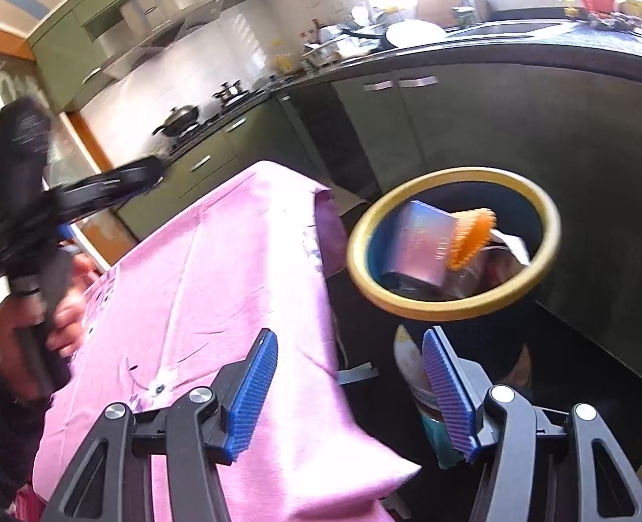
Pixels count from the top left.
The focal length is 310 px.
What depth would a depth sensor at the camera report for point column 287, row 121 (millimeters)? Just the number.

1864

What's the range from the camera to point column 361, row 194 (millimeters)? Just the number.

1568

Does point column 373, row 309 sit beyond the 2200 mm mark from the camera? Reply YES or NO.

NO

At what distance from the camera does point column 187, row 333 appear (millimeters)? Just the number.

301

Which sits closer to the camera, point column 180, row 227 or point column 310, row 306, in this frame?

point column 310, row 306

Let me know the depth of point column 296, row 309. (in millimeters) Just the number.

276

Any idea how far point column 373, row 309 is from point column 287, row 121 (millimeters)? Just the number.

1394

